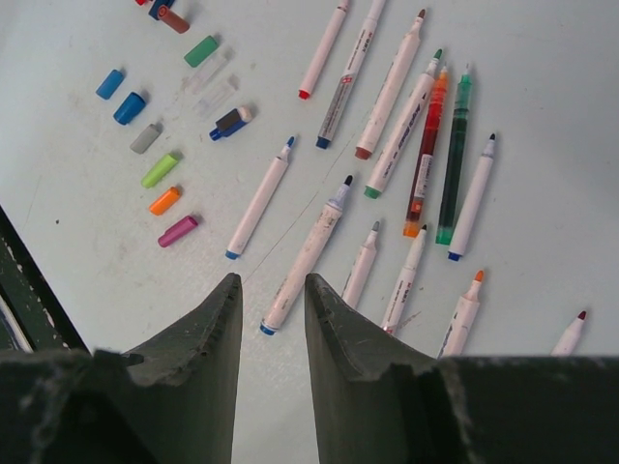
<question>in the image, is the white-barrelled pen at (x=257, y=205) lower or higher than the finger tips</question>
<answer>higher</answer>
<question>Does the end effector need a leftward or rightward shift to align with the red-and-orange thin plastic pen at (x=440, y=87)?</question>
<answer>right</answer>
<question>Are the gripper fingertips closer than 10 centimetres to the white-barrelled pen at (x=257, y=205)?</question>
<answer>no</answer>
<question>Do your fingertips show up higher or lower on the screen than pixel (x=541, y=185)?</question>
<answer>lower</answer>
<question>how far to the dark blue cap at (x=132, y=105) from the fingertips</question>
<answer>31.3 centimetres</answer>
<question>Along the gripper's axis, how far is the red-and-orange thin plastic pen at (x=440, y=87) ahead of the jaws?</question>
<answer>17.6 centimetres</answer>
